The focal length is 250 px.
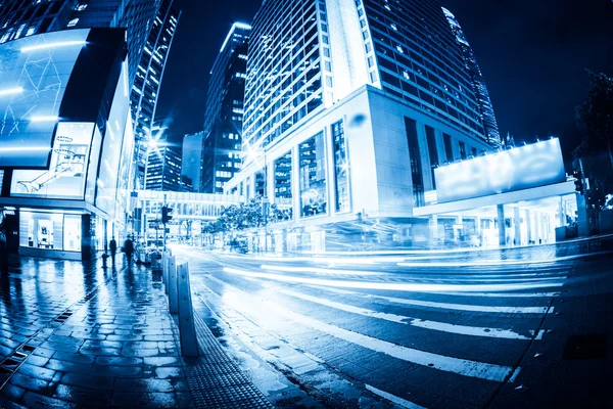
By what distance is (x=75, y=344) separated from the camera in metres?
3.90

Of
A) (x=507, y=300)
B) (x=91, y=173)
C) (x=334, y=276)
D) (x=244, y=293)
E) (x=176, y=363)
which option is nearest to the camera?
(x=176, y=363)

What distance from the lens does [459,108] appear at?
60.3 meters

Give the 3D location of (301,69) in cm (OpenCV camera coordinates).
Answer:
(-96, -2822, 5312)

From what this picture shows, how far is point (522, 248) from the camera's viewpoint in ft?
67.5

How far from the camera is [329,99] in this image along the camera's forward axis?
1793 inches

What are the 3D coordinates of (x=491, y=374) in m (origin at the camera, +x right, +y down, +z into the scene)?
(2.08, 1.90, 2.85)

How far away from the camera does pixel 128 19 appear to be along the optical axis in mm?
43375

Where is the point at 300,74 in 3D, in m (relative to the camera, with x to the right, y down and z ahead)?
(-1.17, -27.16, 53.12)

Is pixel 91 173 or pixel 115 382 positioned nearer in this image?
pixel 115 382

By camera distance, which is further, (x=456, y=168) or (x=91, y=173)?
(x=456, y=168)

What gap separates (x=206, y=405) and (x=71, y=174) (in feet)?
75.0

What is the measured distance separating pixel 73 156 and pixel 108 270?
33.3ft

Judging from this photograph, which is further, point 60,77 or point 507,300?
point 60,77

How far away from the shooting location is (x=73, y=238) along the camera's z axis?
63.7 ft

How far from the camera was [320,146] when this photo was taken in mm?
42781

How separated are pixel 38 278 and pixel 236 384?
39.3 ft

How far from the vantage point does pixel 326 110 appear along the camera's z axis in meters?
41.3

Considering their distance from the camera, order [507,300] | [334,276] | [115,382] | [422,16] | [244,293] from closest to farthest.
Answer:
[115,382]
[507,300]
[244,293]
[334,276]
[422,16]

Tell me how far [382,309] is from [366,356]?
269cm

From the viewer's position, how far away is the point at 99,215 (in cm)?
2283

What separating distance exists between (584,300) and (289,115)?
54740 millimetres

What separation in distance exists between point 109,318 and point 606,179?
3246 centimetres
